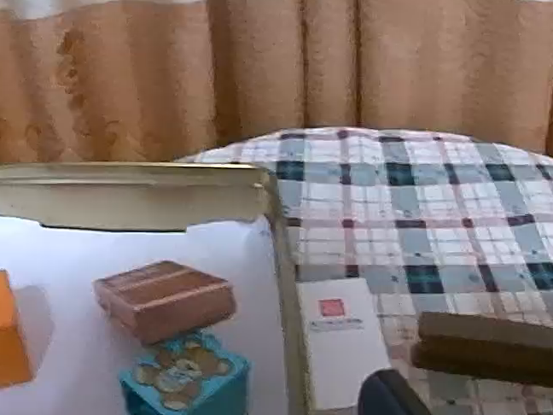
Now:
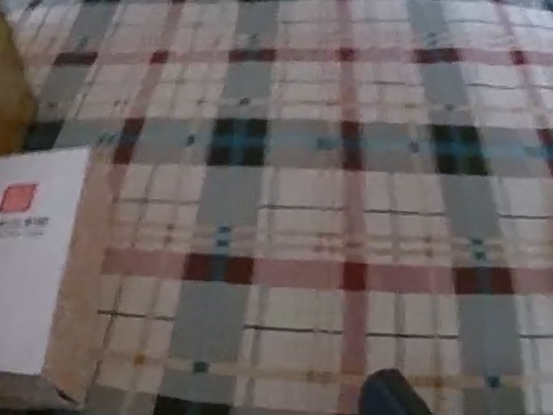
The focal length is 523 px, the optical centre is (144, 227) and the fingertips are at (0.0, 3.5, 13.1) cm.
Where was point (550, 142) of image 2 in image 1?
out of view
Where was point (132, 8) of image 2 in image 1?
[314, 186]
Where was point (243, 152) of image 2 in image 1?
[429, 285]
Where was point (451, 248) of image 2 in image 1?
out of view
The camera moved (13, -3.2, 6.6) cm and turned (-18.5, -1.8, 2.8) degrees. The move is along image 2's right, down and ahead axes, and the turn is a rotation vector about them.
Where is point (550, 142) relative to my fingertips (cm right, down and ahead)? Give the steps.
Same point in image 1: out of view, so can't triangulate
Depth ~ 15.2 cm
Right of the camera ~ 15.4 cm
Down from the camera ~ -3.2 cm
From the fingertips = (right, down, depth) - fingertips = (15.4, -3.2, 15.2) - (0.0, 3.5, 13.1) = (15.4, -6.7, 2.1) cm
Between the fingers? no
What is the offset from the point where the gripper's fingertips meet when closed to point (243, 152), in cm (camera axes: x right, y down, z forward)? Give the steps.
Same point in image 1: (429, 285)
Lens distortion: too large to triangulate
Depth ~ 18.3 cm
Right of the camera = (x - centre x) * depth / focal length = (243 - 144) * 18.3 / 523 = 3.5 cm
Down from the camera = (y - centre y) * depth / focal length = (152 - 227) * 18.3 / 523 = -2.6 cm
From the fingertips = (right, down, depth) - fingertips = (3.5, -2.6, 18.3) - (0.0, 3.5, 13.1) = (3.5, -6.1, 5.2) cm
Between the fingers? no
